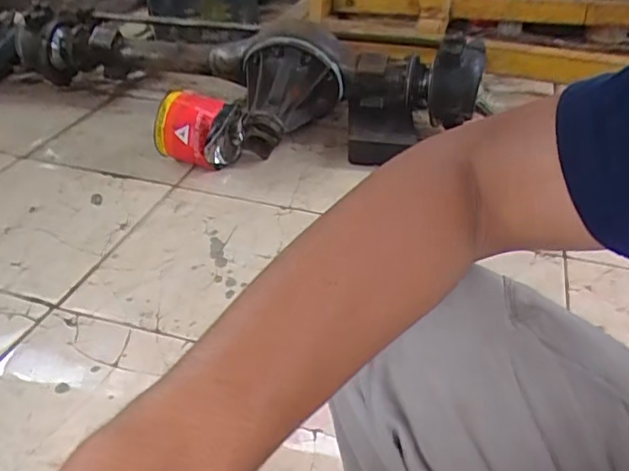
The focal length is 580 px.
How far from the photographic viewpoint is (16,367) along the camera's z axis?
84.4cm

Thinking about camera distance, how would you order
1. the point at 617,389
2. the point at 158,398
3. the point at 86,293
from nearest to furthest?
the point at 158,398 → the point at 617,389 → the point at 86,293

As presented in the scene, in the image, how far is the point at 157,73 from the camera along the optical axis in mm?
1470

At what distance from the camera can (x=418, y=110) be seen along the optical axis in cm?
140.5

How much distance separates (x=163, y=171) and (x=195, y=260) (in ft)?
1.019

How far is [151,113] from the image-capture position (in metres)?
1.474

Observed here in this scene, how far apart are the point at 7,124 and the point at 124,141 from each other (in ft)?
0.880

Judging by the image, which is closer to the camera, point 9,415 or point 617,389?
point 617,389

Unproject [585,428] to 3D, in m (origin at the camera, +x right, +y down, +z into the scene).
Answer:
(0.142, 0.102, 0.307)

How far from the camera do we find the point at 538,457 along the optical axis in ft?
1.016

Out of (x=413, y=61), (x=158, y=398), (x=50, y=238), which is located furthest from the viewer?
(x=413, y=61)

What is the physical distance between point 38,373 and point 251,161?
63.2 centimetres

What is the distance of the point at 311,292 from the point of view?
0.797 feet

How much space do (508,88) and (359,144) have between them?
53.0 centimetres

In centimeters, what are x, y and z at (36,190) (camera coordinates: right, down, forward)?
(-57.1, -9.3, 120.2)

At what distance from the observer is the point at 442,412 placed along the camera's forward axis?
31.3 cm

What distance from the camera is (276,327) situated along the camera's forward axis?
0.229m

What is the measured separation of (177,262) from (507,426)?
0.806m

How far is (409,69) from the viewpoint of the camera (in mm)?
1232

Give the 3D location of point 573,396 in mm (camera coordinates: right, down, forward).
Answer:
(136, 85, 307)

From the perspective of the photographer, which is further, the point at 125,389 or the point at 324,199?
the point at 324,199

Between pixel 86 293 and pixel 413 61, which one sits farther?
pixel 413 61

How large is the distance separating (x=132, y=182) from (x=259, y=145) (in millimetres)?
279
